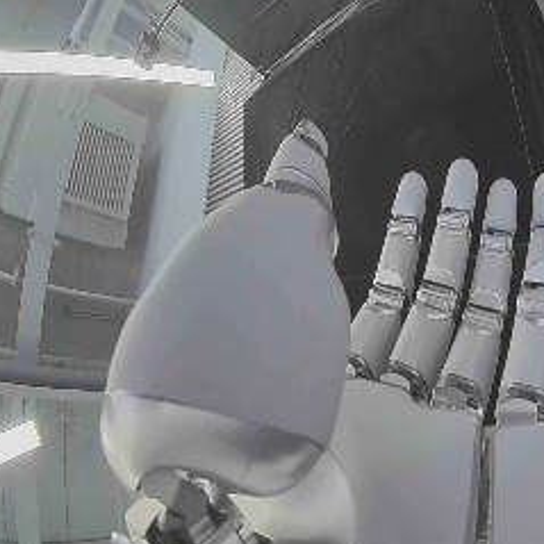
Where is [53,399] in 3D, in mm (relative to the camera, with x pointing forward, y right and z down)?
(1704, -1383, 695)

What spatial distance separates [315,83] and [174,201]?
47.38 inches

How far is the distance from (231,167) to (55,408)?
1.68 meters

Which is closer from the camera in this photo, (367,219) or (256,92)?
(367,219)

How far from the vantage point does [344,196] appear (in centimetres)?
92.0

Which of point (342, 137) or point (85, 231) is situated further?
point (85, 231)

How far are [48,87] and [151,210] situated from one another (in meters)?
0.99

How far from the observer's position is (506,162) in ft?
1.95

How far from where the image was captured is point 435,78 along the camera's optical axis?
27.98 inches

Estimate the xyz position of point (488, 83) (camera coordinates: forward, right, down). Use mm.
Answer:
(605, 557, -375)

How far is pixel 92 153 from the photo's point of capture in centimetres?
192.5

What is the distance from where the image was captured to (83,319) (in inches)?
73.63

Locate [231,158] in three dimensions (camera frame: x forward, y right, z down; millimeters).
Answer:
(1455, -205, -436)

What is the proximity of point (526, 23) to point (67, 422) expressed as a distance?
269.0cm

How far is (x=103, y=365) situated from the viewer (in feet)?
6.17

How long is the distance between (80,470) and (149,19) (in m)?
2.69

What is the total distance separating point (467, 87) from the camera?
0.65 meters

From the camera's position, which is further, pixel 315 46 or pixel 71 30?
pixel 71 30

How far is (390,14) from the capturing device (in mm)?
822

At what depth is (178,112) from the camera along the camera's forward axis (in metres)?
2.10

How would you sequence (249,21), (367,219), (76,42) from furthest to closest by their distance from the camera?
(76,42), (249,21), (367,219)

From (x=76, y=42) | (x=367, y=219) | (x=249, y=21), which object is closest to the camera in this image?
(x=367, y=219)

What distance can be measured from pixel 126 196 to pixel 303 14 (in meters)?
1.58
